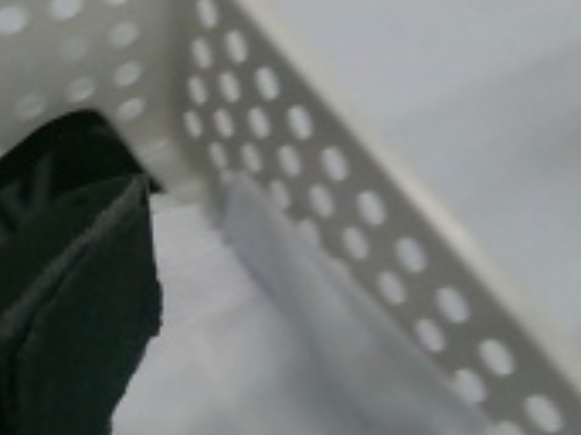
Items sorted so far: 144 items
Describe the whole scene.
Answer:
The blurry photo looks down into a pale container with perforated sides. A dark object with a rough edge is on the left, and a light grey piece of thin material leans along the right side. The surface outside the container is pale and plain.
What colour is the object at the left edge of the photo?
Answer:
It is a very dark, nearly black colour.
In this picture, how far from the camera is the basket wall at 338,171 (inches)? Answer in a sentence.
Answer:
The basket wall at 338,171 appears at a camera distance of 7.2 in.
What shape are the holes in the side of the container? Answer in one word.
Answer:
Round
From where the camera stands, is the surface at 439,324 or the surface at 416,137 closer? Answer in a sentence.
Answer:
Between the surface at 439,324 and the surface at 416,137, the one that comes first in depth is the surface at 439,324.
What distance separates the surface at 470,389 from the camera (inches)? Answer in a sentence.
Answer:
Relative to the camera, the surface at 470,389 sits at a depth of 6.8 in.
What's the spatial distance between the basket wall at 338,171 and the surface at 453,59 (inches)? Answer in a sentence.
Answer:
The estimated distance from the surface at 453,59 to the basket wall at 338,171 is 6.2 in.
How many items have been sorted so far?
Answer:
So far, 144 items have been sorted.
